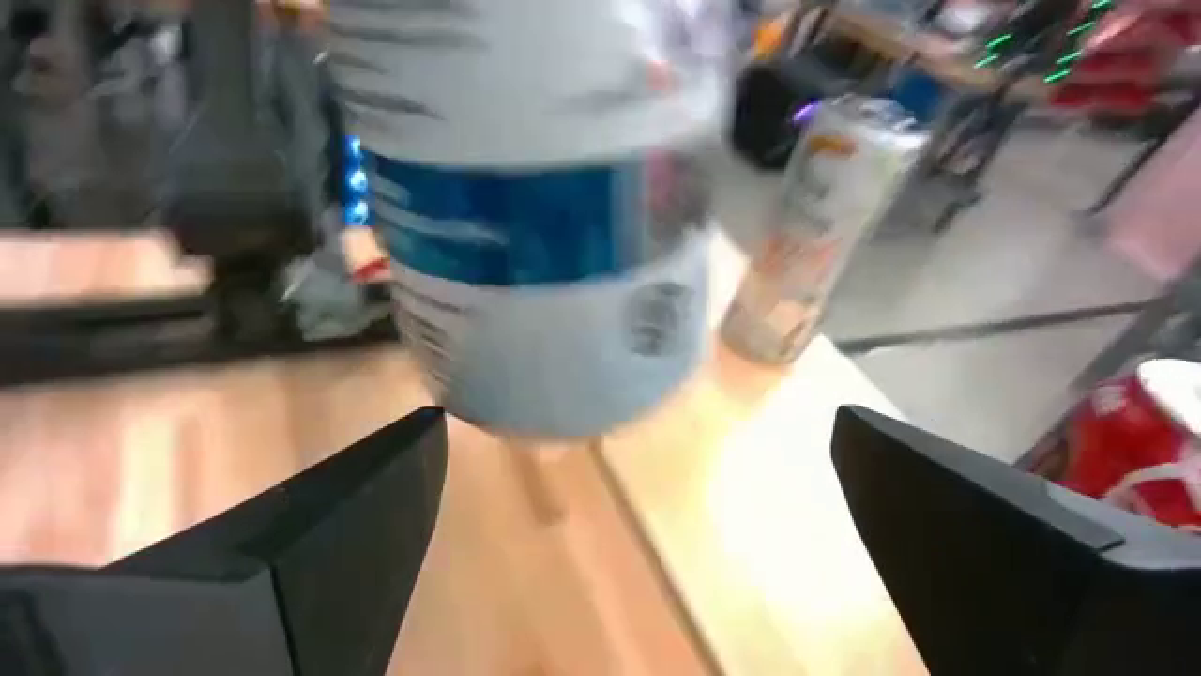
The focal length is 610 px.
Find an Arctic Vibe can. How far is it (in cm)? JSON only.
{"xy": [535, 106], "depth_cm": 7.1}
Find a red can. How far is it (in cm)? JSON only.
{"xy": [1136, 421], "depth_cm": 20.9}
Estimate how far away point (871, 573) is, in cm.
27.4
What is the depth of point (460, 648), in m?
0.35
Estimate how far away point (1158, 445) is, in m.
0.20
